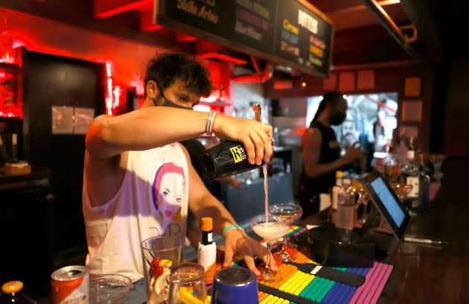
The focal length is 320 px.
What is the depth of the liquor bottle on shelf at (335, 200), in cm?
196.7
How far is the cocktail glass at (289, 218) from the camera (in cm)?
140.2
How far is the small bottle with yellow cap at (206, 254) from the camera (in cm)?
96.7
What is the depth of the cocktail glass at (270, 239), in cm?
115.6
